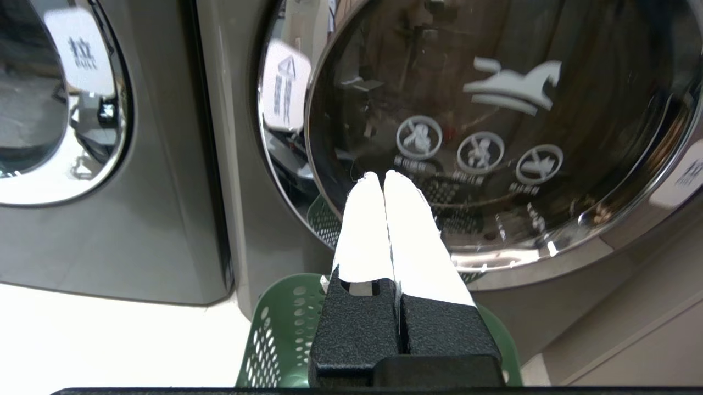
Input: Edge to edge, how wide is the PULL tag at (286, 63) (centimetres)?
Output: Best guess: 4.7 centimetres.
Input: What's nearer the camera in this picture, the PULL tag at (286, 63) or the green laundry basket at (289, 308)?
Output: the PULL tag
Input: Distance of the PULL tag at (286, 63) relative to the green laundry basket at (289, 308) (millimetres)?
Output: Somewhere around 400 millimetres.
